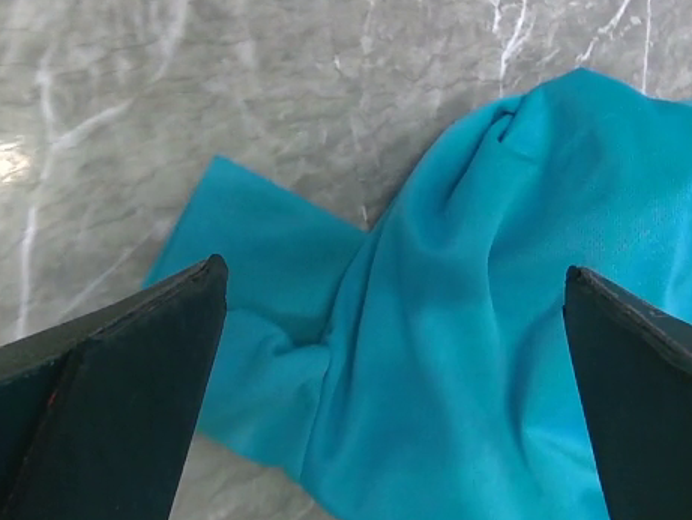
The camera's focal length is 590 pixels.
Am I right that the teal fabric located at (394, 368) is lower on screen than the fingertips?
Yes.

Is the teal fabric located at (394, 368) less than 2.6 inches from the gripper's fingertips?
No.

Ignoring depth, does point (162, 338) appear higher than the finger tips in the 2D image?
No.

